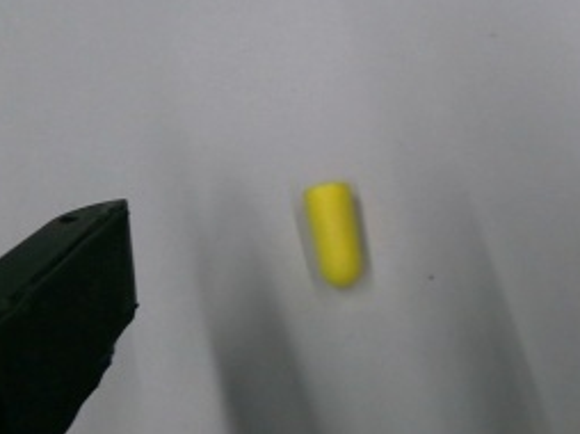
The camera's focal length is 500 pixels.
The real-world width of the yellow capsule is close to 12 mm.
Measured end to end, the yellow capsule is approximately 25 mm.
